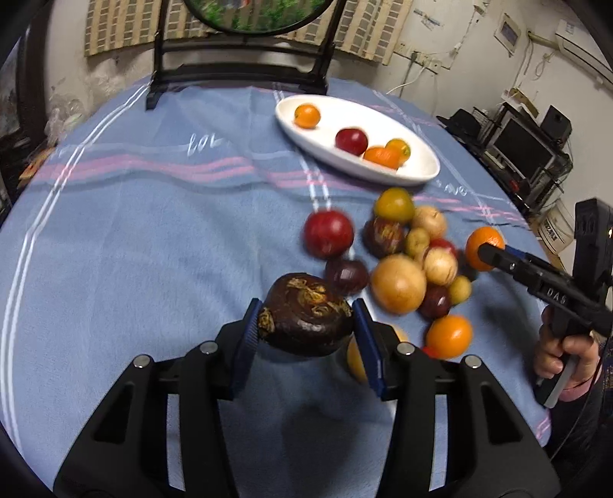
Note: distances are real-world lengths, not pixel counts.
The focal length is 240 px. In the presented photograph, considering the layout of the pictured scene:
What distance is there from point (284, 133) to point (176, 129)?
0.15m

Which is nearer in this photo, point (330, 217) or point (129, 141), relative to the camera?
point (330, 217)

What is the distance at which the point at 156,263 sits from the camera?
0.468 feet

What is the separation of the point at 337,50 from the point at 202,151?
1048 mm

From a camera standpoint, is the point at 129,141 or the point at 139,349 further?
the point at 129,141

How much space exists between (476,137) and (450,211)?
1.20m

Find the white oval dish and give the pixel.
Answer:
[422, 174]

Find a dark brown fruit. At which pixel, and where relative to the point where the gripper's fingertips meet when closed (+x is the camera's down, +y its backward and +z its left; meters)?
(307,320), offset (0.000, 0.029, 0.000)

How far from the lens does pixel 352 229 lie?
175mm

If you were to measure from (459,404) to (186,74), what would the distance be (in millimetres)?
549

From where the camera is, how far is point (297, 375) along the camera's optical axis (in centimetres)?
12.3

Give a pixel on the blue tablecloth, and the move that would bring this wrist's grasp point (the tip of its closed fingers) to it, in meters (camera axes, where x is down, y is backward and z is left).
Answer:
(134, 249), offset (-0.030, -0.012, 0.129)

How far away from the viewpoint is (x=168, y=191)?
0.590 feet

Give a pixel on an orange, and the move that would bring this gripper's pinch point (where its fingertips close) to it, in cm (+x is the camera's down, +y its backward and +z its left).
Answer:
[476,242], offset (-3.5, -5.7, -16.8)

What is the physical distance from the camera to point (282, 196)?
21.2 cm

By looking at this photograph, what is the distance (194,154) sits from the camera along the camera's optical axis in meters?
0.22

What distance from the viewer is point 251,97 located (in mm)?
363

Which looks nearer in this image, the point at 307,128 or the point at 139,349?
the point at 139,349

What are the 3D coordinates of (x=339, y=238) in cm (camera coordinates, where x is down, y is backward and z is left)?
(-0.3, -16.8, -2.4)

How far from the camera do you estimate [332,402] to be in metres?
0.12

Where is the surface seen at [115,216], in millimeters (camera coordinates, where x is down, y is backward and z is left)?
(-22, -151, 163)
